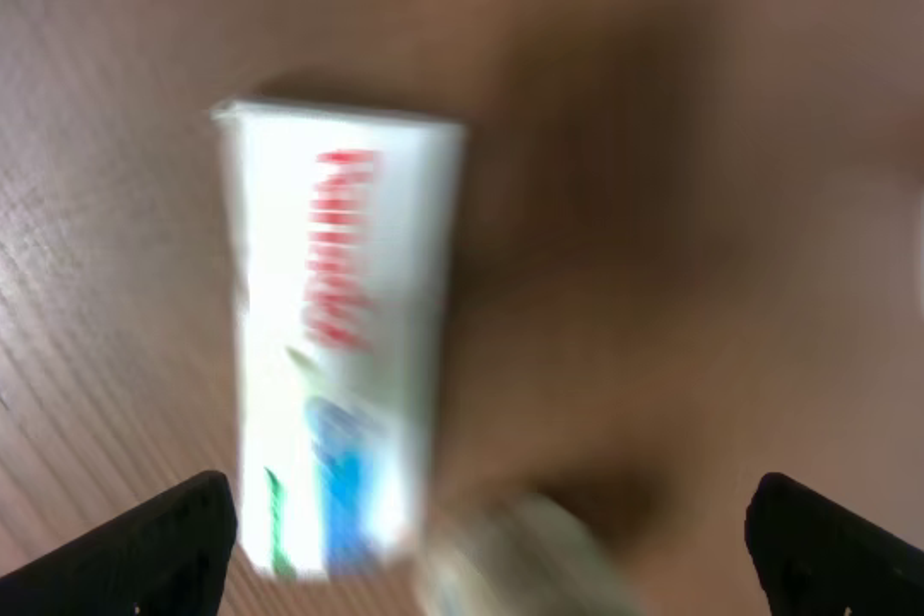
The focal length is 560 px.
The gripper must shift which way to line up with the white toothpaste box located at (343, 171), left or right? Left
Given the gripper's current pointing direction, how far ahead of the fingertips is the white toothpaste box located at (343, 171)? 60 millimetres
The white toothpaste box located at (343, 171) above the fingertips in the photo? Yes
